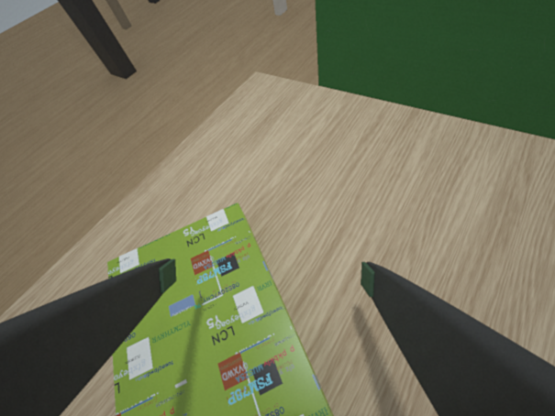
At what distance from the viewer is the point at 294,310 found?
206 mm

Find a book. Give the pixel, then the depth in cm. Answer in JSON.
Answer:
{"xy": [215, 342], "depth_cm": 17.5}

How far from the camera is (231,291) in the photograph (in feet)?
0.630

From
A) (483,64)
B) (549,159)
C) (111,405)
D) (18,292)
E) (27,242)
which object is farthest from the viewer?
(27,242)

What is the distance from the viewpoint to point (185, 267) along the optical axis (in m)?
0.209

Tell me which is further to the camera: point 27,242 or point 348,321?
point 27,242

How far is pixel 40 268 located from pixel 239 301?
138.1cm

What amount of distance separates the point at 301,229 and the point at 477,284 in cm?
13.9

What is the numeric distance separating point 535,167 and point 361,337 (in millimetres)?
219

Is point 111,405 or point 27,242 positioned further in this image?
point 27,242

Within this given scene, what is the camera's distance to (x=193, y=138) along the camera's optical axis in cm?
34.0

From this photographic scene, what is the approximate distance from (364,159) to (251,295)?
0.585 feet

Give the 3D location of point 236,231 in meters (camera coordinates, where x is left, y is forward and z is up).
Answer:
(0.034, 0.219, -0.020)

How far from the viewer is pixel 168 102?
166.1 cm

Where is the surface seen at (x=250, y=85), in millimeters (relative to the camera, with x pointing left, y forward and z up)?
(38, 383, 175)

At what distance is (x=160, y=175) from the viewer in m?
0.314

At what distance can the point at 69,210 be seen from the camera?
129.2cm

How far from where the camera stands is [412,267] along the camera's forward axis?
20.9cm
